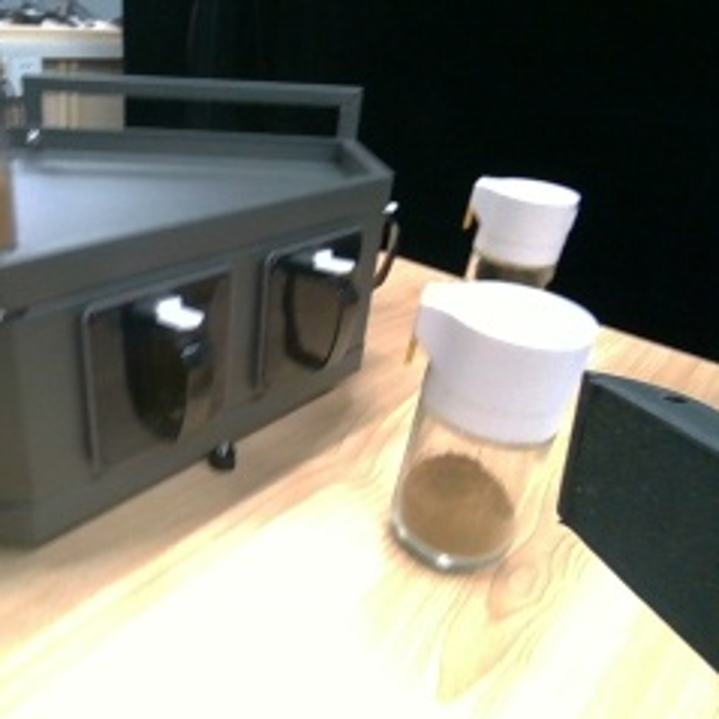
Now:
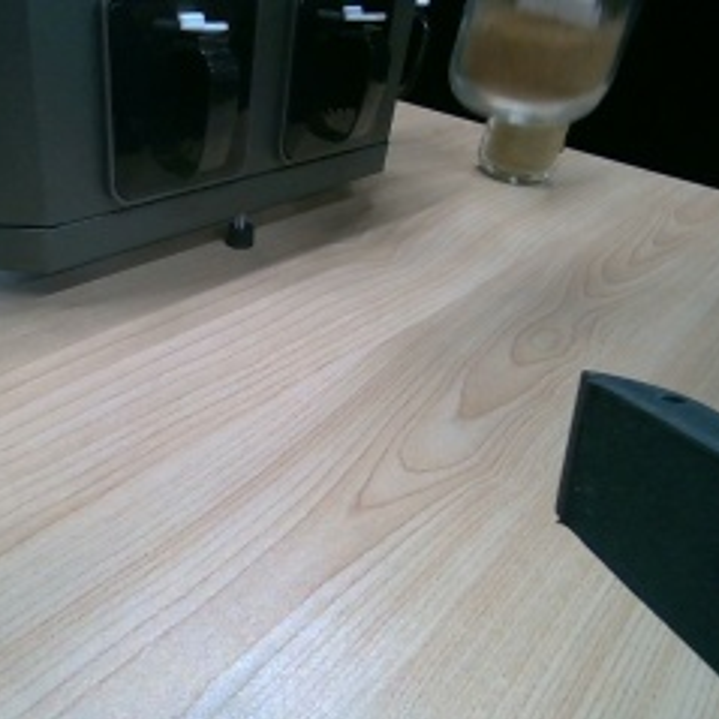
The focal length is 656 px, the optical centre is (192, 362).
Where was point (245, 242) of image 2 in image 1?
[227, 464]
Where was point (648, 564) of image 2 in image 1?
on the gripper
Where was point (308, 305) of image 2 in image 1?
[290, 547]
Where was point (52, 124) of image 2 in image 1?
[38, 423]
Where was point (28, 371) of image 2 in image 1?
[15, 662]
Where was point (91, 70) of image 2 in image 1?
[75, 370]
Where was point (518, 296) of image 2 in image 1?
hidden
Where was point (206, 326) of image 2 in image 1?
[190, 584]
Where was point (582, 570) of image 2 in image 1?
out of view
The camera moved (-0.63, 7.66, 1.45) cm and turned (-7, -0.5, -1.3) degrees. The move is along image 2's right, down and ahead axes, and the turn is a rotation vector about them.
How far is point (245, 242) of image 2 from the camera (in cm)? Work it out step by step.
Match in image 1: (227, 464)
Lens distortion: small
Corrected for the turn = (227, 464) rotated by (7, 0.5, 1.3) degrees = (231, 384)
Parallax in y = 384 - 242 = 142 px
Pixels from centre = 384 - 362 = 22 px
Depth = (focal length × move down - pixels from centre × move ahead) / parallax = (656 × 7.66 - 22 × 1.45) / 142 = (5024.96 - 31.9) / 142 = 4993.06 / 142 = 35.2 cm
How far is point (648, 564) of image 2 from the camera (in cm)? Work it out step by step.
Match in image 1: it moves with the camera, so can't triangulate
Estimated depth ≈ 8.4 cm
